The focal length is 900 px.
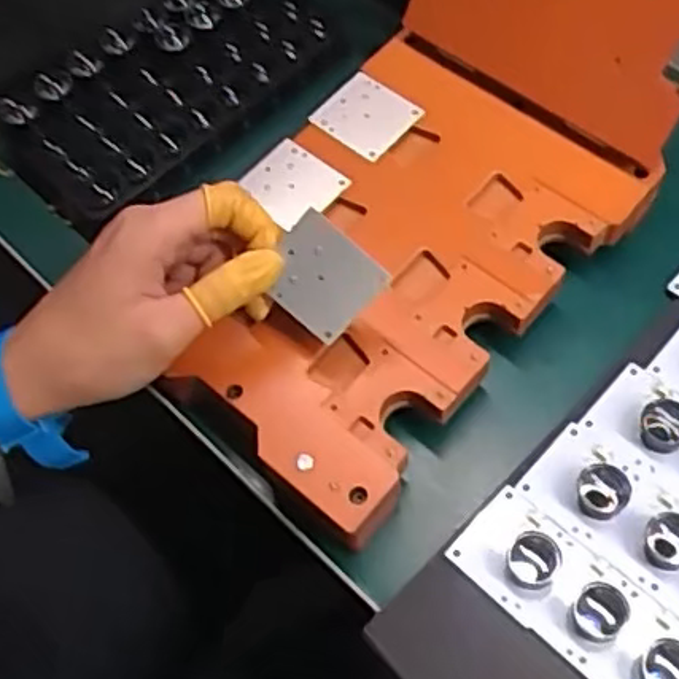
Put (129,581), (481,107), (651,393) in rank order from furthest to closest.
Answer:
(129,581) > (481,107) > (651,393)

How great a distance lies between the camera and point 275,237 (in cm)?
39.9

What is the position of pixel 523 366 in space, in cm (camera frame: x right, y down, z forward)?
(9.3, 1.4, 45.1)

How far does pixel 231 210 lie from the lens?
1.290 feet

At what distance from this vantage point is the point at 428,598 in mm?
400

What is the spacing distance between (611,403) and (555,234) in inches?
3.55

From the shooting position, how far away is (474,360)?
1.365ft

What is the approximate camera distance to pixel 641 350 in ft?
1.439

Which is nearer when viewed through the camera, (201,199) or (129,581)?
(201,199)

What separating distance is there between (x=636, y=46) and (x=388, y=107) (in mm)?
132

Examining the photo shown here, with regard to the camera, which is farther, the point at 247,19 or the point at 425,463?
the point at 247,19

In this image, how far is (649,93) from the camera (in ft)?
1.423

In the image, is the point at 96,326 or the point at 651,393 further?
the point at 651,393

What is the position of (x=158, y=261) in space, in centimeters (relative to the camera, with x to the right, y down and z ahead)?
(-7.7, -3.3, 38.4)

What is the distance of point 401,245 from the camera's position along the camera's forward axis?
1.477 feet

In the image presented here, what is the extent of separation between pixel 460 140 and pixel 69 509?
41.0 centimetres

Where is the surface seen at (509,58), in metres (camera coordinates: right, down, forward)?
(0.091, -0.150, 0.471)

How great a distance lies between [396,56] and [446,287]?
148 millimetres

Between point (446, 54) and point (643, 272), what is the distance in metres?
0.159

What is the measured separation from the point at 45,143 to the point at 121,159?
1.82 inches

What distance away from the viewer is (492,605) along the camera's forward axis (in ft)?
1.289

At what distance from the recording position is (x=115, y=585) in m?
0.630

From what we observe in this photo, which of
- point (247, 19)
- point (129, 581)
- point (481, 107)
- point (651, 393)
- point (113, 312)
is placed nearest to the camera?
point (113, 312)
